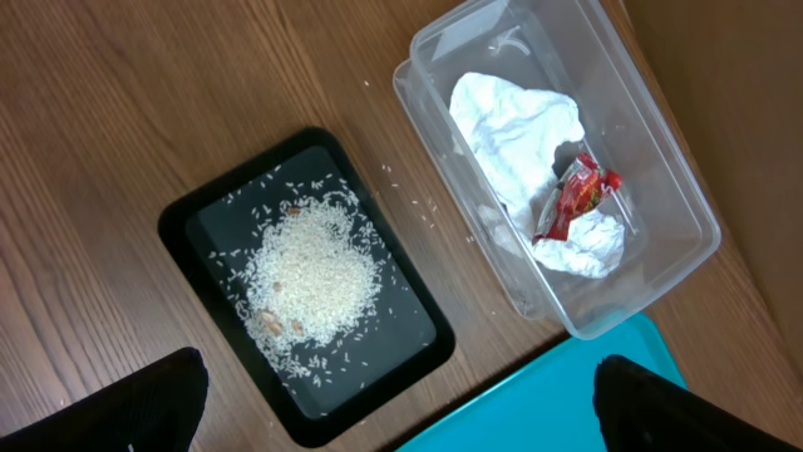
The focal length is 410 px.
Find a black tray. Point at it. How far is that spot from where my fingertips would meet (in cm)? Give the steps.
Where the fingertips would meet: pixel (400, 372), depth ≈ 9.5 cm
Black tray: pixel (207, 224), depth ≈ 40.8 cm
Forward = object depth - fingertip depth = 40.8 - 9.5 = 31.3 cm
Right of the fingertips ≈ -19.7 cm
Down from the fingertips ≈ -3.8 cm
Distance = √(forward² + right² + down²) = √(31.3² + (-19.7)² + (-3.8)²) = 37.2 cm
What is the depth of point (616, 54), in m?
0.38
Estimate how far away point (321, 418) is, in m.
0.42
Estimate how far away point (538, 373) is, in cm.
46.6
